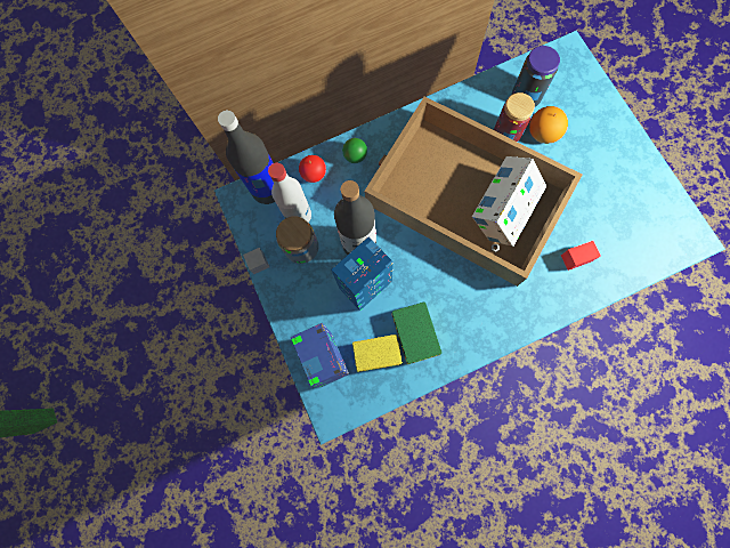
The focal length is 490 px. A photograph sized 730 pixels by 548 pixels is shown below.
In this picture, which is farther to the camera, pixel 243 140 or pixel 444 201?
pixel 444 201

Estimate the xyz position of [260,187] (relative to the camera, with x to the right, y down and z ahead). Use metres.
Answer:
(-0.221, -0.182, 1.040)

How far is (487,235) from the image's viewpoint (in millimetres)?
1062

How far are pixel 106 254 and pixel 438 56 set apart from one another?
1408 mm

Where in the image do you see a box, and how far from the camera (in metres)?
(510, 200), 0.988 metres

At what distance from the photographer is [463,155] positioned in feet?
3.717

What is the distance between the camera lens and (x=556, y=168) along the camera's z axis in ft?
3.432

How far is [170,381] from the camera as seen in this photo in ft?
5.724

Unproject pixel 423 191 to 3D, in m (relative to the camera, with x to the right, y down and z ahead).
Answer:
(0.133, -0.188, 1.117)

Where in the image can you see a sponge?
[416, 332]

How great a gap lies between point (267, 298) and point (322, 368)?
0.264 metres

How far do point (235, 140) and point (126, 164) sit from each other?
1295 mm

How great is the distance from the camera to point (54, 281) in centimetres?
185.1

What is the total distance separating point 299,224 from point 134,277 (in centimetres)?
111.7

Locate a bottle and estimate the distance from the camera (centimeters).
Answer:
(248, 158), 93.1 centimeters

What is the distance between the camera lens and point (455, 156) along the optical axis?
1133mm

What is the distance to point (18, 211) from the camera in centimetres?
192.4

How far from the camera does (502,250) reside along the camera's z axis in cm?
107.6

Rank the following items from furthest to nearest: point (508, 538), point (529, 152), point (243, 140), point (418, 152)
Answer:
point (508, 538) → point (418, 152) → point (529, 152) → point (243, 140)

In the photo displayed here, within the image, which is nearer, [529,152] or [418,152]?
[529,152]
